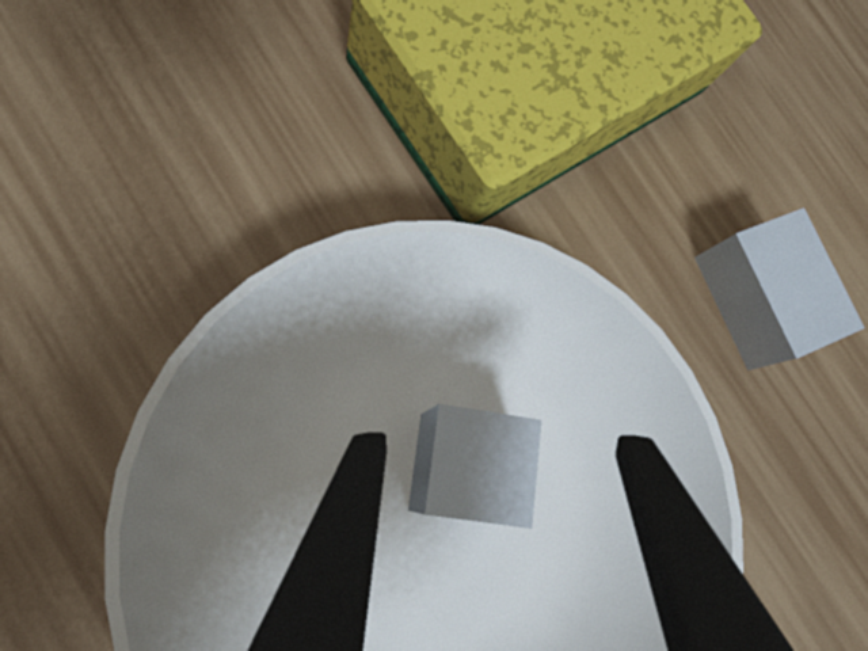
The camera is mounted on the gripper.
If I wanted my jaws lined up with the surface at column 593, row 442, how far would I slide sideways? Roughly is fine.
3 centimetres right
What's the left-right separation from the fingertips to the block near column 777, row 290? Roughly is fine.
9 centimetres right
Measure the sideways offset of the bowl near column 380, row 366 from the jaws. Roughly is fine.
3 centimetres left
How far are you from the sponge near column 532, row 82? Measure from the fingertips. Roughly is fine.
11 centimetres
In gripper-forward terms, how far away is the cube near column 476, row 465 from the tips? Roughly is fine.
2 centimetres
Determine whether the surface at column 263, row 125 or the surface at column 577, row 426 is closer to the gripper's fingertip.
the surface at column 577, row 426
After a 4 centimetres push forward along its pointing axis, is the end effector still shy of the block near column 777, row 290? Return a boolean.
true
